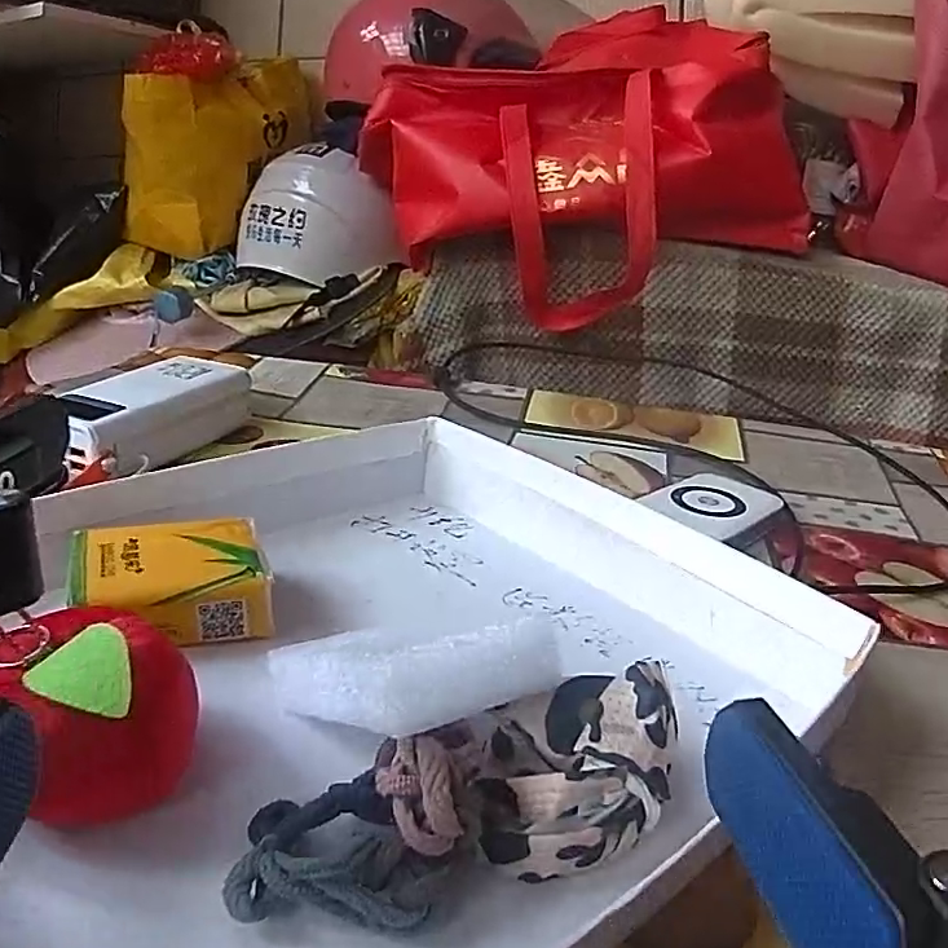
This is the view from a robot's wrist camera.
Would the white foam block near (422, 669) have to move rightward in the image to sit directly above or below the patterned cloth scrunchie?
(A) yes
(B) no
(A) yes
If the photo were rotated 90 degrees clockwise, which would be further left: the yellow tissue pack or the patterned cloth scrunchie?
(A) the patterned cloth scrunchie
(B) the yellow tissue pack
(A) the patterned cloth scrunchie
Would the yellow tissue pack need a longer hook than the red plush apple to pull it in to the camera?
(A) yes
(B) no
(A) yes
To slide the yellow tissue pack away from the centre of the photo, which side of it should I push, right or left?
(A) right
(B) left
(A) right
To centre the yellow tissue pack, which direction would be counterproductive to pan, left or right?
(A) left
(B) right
(B) right
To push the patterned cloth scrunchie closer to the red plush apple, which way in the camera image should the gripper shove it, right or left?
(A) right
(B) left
(B) left
